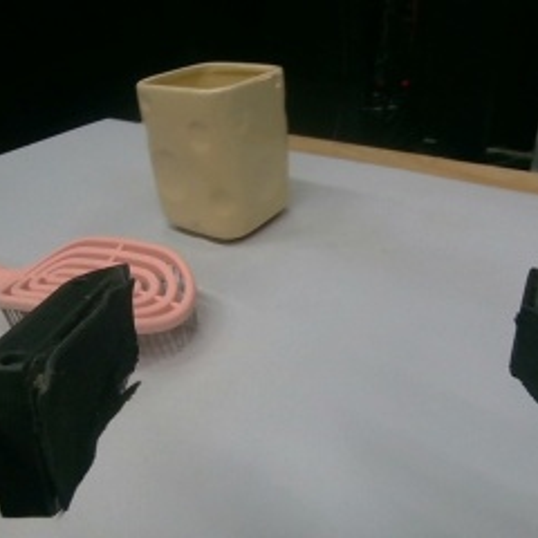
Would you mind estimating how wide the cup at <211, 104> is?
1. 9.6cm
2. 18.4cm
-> 1
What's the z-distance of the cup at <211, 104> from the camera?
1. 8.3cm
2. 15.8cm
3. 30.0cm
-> 3
